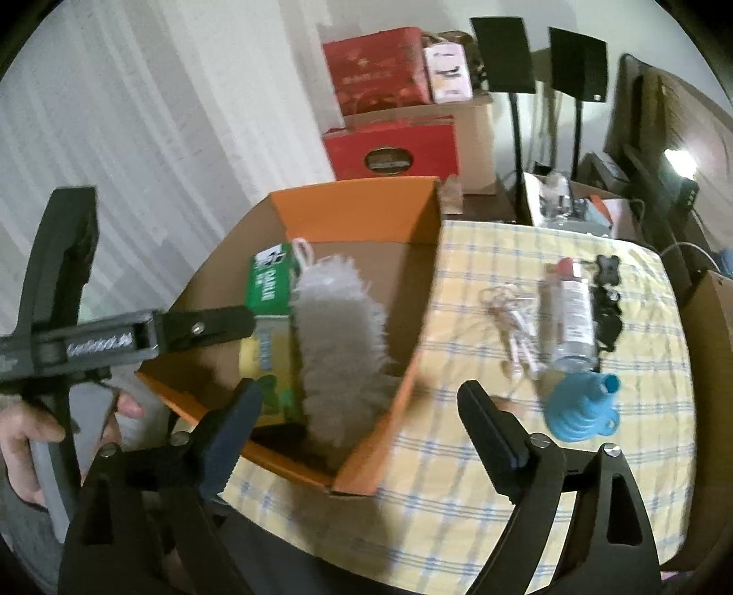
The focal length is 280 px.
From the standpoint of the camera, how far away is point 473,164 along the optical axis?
0.611m

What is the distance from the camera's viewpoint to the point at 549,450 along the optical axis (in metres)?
0.061

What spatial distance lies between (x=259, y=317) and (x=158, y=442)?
44.3 centimetres

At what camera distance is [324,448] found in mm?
185

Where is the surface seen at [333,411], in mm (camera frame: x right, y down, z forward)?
(-17, 73, 182)

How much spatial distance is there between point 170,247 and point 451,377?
18.68 inches

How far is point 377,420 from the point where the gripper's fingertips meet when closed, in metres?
0.064

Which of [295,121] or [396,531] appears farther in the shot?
[295,121]

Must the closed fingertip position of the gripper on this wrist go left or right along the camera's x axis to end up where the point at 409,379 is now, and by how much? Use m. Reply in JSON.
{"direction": "right", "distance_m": 0.030}

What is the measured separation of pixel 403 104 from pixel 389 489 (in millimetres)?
710

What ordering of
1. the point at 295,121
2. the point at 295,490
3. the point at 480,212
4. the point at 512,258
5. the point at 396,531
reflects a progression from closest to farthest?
1. the point at 396,531
2. the point at 295,490
3. the point at 512,258
4. the point at 295,121
5. the point at 480,212

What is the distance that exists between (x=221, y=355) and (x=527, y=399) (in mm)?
339

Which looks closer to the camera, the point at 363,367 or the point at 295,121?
the point at 363,367

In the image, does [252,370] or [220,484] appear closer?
[220,484]

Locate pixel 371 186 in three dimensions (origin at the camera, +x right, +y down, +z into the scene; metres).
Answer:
(0.015, -0.136, 0.307)

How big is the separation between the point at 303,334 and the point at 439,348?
125 millimetres

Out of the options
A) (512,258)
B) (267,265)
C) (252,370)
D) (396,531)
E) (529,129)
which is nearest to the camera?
(396,531)

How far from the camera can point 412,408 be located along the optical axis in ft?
0.742

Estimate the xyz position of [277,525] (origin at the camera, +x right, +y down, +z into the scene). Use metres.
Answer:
(-0.070, 0.191, 0.180)

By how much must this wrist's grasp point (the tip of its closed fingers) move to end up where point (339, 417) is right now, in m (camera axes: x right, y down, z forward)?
(-0.014, 0.039, 0.049)

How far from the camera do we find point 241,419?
89 mm

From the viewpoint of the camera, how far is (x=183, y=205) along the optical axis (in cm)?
38.5

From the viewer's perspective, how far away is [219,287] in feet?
1.049

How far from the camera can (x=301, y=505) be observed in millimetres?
190

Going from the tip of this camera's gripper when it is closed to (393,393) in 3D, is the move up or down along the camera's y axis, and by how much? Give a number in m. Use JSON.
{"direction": "down", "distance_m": 0.027}

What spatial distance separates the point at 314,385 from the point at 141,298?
1.356 ft

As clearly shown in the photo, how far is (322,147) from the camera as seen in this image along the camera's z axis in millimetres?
511
